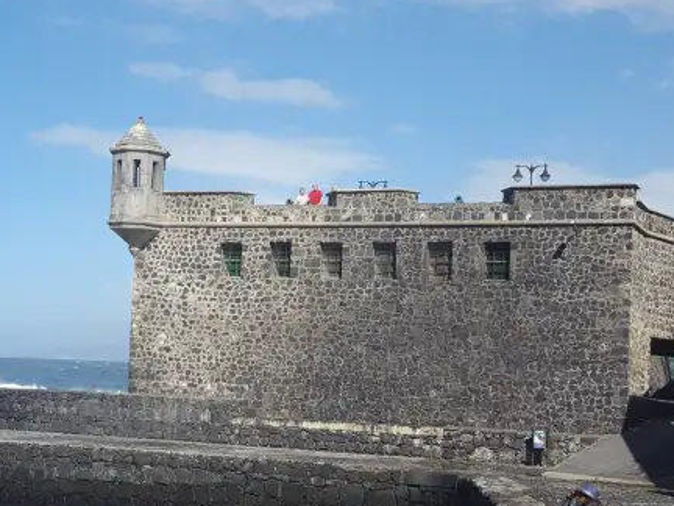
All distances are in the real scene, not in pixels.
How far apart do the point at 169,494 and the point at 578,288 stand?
30.8 feet

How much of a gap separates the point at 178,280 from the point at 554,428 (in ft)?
30.5

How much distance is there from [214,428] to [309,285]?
13.3 feet

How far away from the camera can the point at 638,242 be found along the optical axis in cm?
2354

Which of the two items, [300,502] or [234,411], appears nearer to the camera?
[300,502]

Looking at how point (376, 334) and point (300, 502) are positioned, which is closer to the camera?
point (300, 502)

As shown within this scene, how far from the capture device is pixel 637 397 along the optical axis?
910 inches

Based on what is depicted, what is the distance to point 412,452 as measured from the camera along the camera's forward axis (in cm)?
2205

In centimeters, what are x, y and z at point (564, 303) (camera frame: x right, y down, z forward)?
(472, 106, 2355)

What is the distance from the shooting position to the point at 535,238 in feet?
78.2

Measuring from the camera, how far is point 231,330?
2580 centimetres

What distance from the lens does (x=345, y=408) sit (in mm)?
24807

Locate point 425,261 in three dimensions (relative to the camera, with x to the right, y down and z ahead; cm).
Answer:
(192, 19, 2458)

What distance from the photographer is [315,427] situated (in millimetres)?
24930

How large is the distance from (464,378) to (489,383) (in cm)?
55

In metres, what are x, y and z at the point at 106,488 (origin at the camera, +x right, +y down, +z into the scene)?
(-4.35, 4.44, 20.97)

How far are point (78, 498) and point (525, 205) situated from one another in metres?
10.9

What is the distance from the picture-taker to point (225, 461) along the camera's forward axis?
801 inches

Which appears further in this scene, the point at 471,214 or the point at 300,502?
the point at 471,214

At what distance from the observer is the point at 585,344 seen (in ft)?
76.5

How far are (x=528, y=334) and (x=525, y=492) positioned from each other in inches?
296
